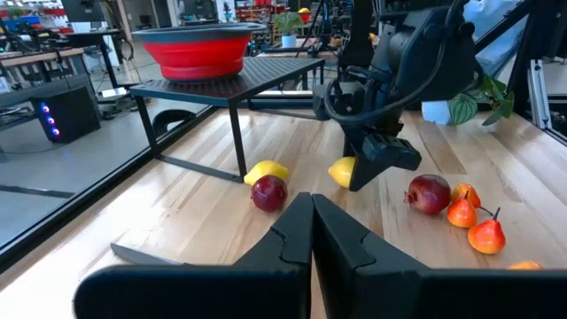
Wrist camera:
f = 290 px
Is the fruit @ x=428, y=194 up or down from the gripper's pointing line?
In the tool frame, pointing straight at the fruit @ x=428, y=194 requires the gripper to move down.
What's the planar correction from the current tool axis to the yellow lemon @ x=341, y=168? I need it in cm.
Go 6.8 cm to the right and 9.3 cm down.
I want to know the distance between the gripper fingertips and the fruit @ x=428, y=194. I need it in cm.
Something like 28.8 cm.
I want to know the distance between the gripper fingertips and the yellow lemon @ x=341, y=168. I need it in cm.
Something like 30.7 cm.
